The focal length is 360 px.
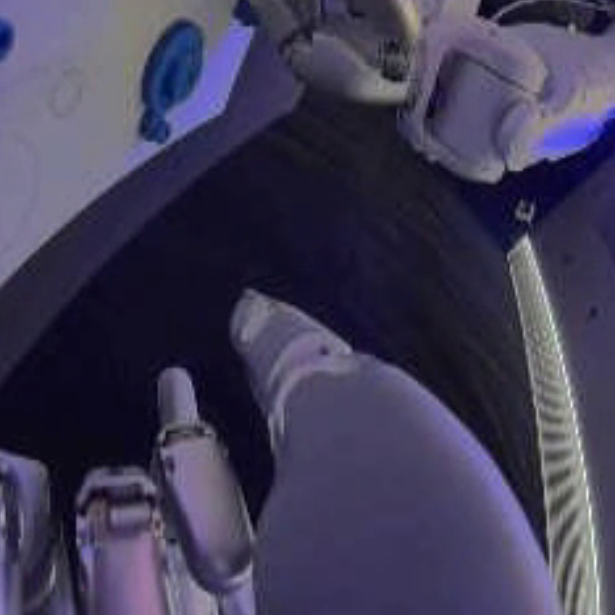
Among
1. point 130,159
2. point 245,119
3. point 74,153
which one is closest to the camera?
point 74,153

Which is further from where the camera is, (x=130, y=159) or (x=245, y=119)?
(x=245, y=119)

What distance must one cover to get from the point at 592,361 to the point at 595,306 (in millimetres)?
342

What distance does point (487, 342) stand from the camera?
175.3cm

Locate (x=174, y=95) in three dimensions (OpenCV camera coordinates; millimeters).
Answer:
(-96, -135, 254)

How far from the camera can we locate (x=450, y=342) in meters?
1.49

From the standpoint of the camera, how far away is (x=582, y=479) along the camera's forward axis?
51.96 inches

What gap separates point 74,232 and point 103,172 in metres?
0.05

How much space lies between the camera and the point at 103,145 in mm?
234

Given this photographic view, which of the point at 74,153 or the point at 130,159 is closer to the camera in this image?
the point at 74,153

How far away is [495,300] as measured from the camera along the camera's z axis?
83.79 inches

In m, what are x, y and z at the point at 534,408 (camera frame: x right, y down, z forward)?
(1.306, 0.385, 1.785)

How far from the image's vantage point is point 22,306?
9.15 inches

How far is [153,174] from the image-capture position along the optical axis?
0.36 meters

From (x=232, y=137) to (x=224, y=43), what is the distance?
0.755 feet

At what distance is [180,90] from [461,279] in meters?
1.87

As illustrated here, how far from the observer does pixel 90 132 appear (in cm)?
21.0

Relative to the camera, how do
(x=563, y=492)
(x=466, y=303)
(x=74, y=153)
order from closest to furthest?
(x=74, y=153) → (x=563, y=492) → (x=466, y=303)

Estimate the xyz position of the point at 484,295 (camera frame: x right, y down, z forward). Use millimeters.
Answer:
(1051, -100, 2025)

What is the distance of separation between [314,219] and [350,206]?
0.894 ft

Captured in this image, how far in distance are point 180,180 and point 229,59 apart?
143 mm

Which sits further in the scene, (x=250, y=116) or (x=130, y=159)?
(x=250, y=116)

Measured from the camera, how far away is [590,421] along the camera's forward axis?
1472mm
